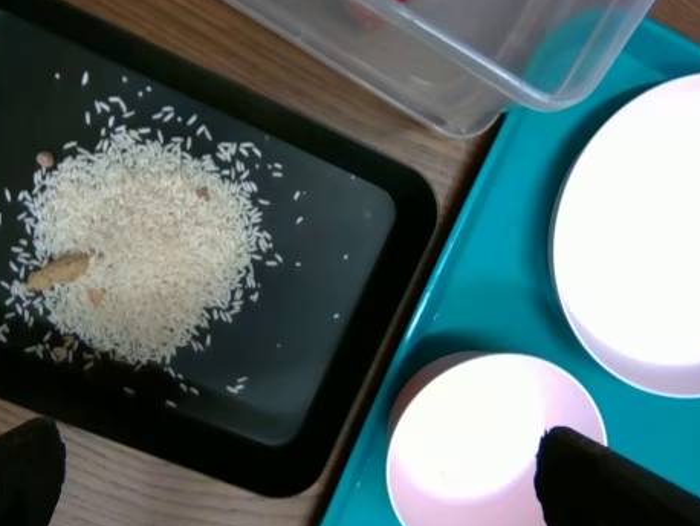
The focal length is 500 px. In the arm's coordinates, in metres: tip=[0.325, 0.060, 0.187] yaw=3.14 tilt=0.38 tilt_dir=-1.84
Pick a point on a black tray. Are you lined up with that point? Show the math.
Black tray: pixel (265, 428)
Spot straight below the gripper: (266, 298)
Gap right in the picture ≈ -0.001 m
Gap up in the picture ≈ -0.079 m
Picture right, in the arm's axes = (cos(yaw), sin(yaw)) = (cos(3.14), sin(3.14)) = (-1.000, 0.002)
Picture up, in the arm's axes = (-sin(yaw), cos(yaw)) = (-0.002, -1.000)
Move = gap right × picture right + gap up × picture up = -0.001 × (-1.000, 0.002) + (-0.079) × (-0.002, -1.000) = (0.001, 0.079) m
Target = tip + move = (0.325, 0.060) + (0.001, 0.079) = (0.326, 0.139) m
Length of the move = √(0.001² + 0.079²) = 0.079 m
Lined up (within 0.02 m)? 0.079 ≥ 0.02, so no
